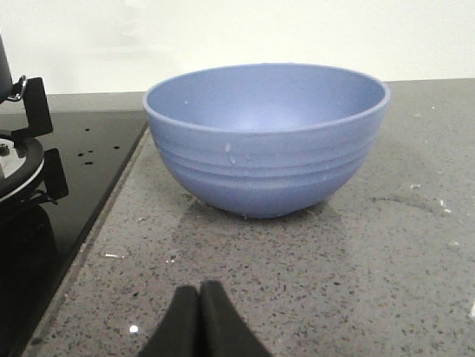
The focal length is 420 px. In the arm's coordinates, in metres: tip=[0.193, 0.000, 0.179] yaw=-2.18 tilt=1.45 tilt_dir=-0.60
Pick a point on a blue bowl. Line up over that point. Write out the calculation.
Blue bowl: at (267, 140)
Spot straight below the gripper: below the image
Gap right in the image ~ 0.035 m
Gap up in the image ~ 0.102 m
Image right, in the arm's axes = (cos(yaw), sin(yaw)) = (cos(-2.18), sin(-2.18)) = (-0.572, -0.820)
Image up, in the arm's axes = (-sin(yaw), cos(yaw)) = (0.820, -0.572)
Move = gap right * image right + gap up * image up = 0.035 * (-0.572, -0.820) + 0.102 * (0.820, -0.572) = (0.064, -0.087) m
Goal = tip + move = (0.193, 0.000) + (0.064, -0.087) = (0.257, -0.087) m
Length of the move = sqrt(0.064**2 + (-0.087)**2) = 0.108 m
Lined up before moving (within 0.02 m)? 0.108 >= 0.02, so no
